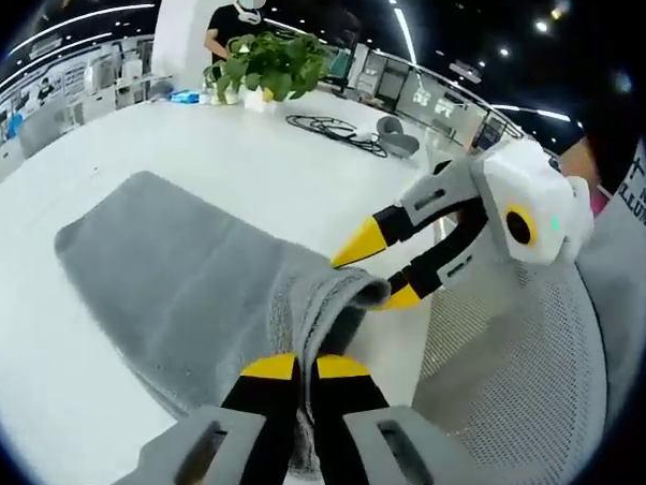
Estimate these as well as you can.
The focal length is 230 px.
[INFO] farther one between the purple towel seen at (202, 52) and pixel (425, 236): No purple towel visible.
[INFO] far object pixel (250, 69) vs the grey towel seen at (173, 278): pixel (250, 69)
[INFO] Distance (the potted plant seen at (269, 65), pixel (249, 387)) (cm): 69.8
